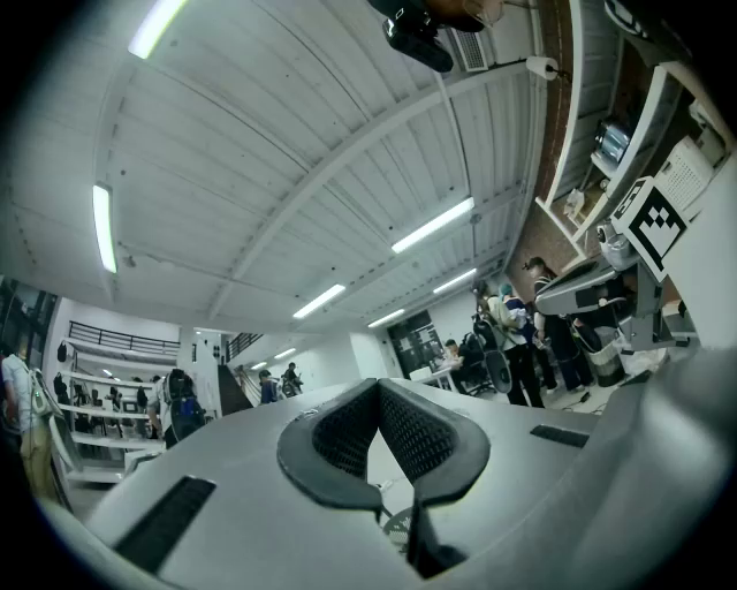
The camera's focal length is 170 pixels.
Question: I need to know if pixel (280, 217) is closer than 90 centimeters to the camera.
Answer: No

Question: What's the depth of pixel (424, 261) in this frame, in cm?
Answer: 359.0

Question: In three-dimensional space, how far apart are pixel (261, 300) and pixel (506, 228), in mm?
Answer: 5467

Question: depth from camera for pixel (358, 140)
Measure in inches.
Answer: 45.6

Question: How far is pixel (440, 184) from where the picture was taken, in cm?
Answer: 200.3

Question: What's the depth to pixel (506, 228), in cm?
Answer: 336.4

